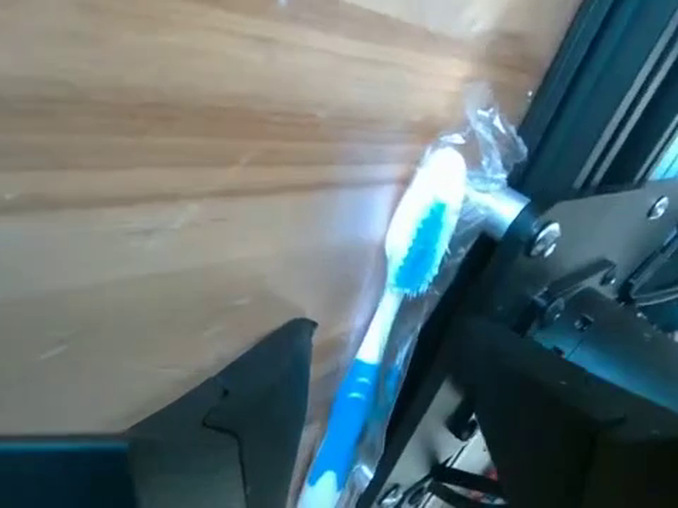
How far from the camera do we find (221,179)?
6.9cm

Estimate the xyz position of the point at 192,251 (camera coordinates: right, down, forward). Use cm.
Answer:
(-2.3, 0.0, 7.3)

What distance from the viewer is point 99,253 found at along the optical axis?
62 millimetres

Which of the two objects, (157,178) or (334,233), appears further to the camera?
(334,233)

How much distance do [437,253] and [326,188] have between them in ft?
0.128

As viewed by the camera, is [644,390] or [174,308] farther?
[644,390]

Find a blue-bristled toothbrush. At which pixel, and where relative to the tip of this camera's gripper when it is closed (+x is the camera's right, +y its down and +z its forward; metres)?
(420, 251), offset (0.007, -0.019, 0.003)

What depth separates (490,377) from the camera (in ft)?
0.285

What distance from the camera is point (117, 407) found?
0.263 ft

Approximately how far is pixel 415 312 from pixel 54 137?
9.5 centimetres

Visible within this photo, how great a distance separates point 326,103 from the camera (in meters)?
0.075

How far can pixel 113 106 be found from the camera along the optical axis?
53 millimetres

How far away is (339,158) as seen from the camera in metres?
0.085

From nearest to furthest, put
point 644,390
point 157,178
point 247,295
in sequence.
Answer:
point 157,178 < point 247,295 < point 644,390

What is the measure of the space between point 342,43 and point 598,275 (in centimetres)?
12.1

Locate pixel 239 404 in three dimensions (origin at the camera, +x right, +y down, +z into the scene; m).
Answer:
(-0.014, 0.021, 0.065)

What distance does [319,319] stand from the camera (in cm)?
11.0
